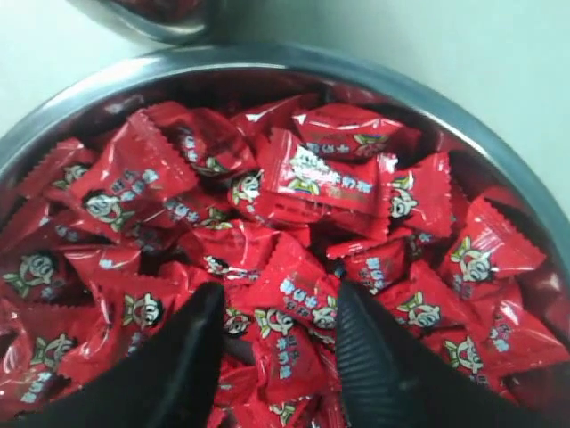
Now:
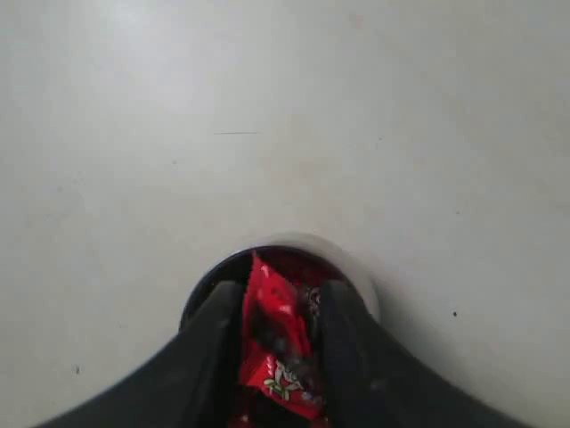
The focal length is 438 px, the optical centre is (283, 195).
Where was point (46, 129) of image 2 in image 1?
out of view
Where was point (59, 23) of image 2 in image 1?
out of view
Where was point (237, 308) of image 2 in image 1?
on the gripper
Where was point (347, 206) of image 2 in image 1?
out of view
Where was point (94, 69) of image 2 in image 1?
out of view
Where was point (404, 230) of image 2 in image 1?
out of view
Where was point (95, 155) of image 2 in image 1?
out of view
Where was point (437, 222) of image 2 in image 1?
out of view
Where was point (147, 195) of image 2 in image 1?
out of view
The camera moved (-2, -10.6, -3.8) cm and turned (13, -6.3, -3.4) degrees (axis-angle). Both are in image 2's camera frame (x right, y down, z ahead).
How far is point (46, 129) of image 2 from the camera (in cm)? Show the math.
Same point in image 1: out of view, so can't triangulate
Depth by eye: about 26.0 cm
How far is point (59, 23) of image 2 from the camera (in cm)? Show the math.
Same point in image 1: out of view, so can't triangulate
Depth by eye: about 26.7 cm
